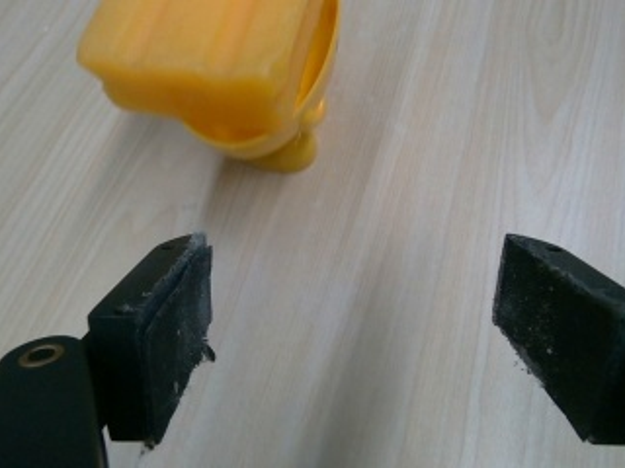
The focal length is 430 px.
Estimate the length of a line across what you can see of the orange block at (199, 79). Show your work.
Physical size ≈ 7.9 cm
Edge pixels: (100, 79), (323, 79)
Size in pixels = 323 − 100 = 223 px
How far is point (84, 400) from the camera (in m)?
0.06
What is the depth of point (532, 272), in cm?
8.7
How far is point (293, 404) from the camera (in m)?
0.17
